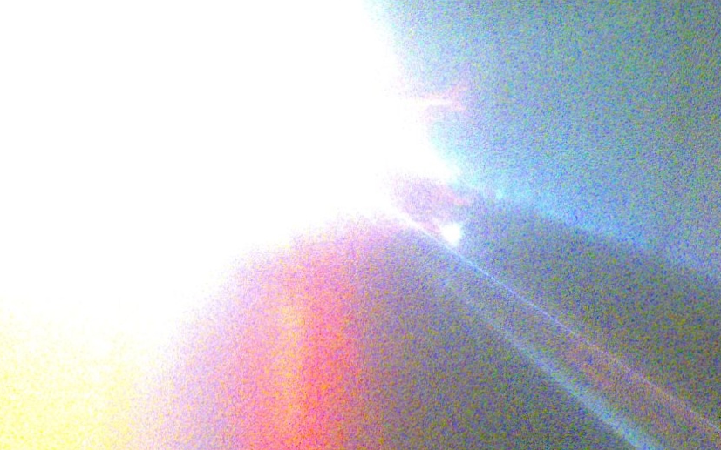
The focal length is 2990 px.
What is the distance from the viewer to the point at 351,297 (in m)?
25.6

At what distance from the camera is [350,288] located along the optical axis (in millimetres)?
25547

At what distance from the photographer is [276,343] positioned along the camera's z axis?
2550 centimetres

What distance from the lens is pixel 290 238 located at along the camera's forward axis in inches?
1005

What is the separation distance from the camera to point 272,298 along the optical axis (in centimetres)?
2550

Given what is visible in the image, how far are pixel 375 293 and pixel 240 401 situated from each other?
147cm

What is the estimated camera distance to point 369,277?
25.6 m

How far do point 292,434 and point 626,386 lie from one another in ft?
34.9

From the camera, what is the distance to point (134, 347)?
2535 cm

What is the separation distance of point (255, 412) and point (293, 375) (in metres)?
0.49

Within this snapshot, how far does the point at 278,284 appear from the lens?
25462mm

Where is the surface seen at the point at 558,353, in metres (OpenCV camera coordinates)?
(1.16, 0.75, 17.58)

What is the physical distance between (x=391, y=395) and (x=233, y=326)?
147cm

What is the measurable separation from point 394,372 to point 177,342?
6.11ft

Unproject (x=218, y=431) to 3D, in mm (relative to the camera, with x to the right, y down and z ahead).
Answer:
(-1208, 1748, 25449)

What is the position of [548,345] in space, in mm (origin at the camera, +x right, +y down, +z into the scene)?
(1135, 720, 18132)

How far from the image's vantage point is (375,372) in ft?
83.7

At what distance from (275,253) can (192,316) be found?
2.90ft
